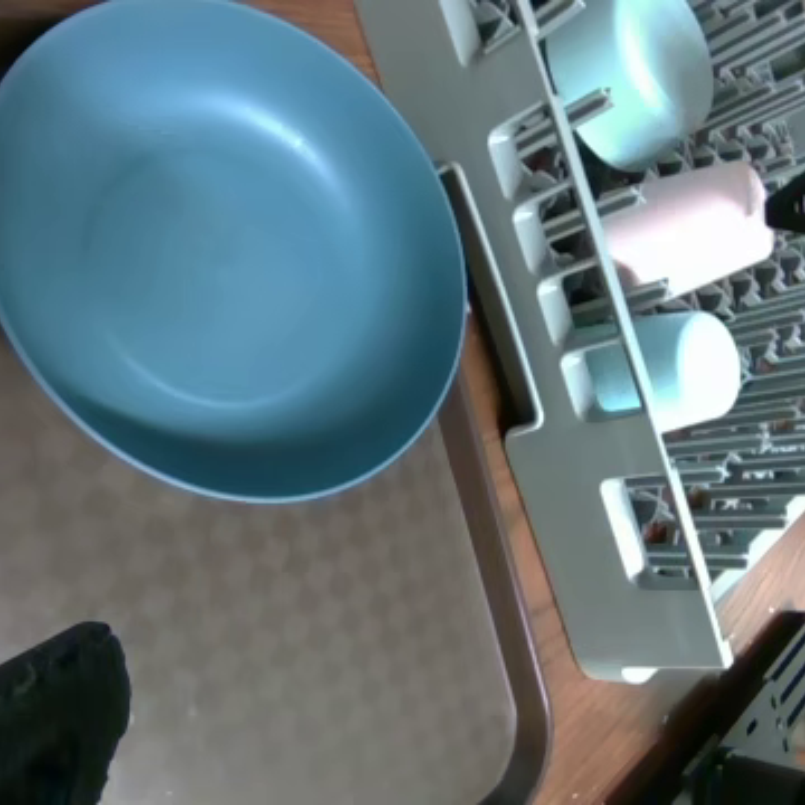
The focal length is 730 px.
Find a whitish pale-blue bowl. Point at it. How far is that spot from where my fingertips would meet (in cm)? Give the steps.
Where the fingertips would meet: at (459, 660), depth ≈ 9.5 cm
Whitish pale-blue bowl: at (220, 244), depth ≈ 32.2 cm
Forward = object depth - fingertip depth = 32.2 - 9.5 = 22.7 cm
Right of the fingertips ≈ -10.8 cm
Down from the fingertips ≈ -10.4 cm
Distance = √(forward² + right² + down²) = √(22.7² + (-10.8)² + (-10.4)²) = 27.2 cm
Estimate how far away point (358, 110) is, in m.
0.336
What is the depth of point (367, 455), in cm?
31.3
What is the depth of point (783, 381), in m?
0.593
